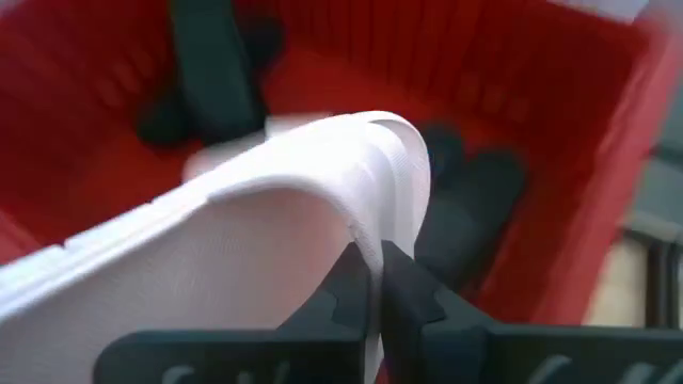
Compare the depth of the spot at column 57, row 192 and the spot at column 37, row 19; which is closer to the camera?
Answer:
the spot at column 37, row 19
The spot at column 650, row 29 closer than 10 centimeters to the lens?
Answer:
no
I'd like the distance from the camera to the spot at column 586, row 108.
Answer:
33.1 centimeters
